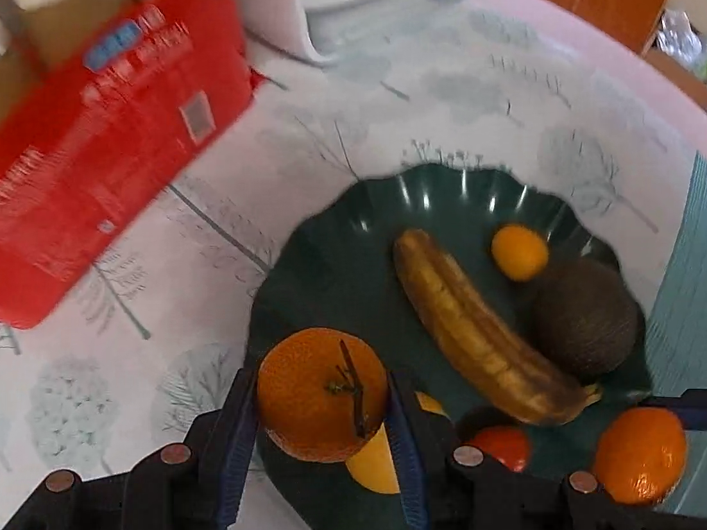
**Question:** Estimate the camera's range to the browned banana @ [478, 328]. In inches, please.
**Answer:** Maybe 7.0 inches.

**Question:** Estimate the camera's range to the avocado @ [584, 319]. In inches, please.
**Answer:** Maybe 6.3 inches.

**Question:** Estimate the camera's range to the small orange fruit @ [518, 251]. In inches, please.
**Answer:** Maybe 8.0 inches.

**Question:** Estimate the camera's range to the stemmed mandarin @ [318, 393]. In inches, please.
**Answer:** Maybe 3.8 inches.

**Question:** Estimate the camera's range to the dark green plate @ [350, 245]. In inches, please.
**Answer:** Maybe 9.1 inches.

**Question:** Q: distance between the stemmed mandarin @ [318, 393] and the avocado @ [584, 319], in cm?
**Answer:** Somewhere around 14.6 centimetres.

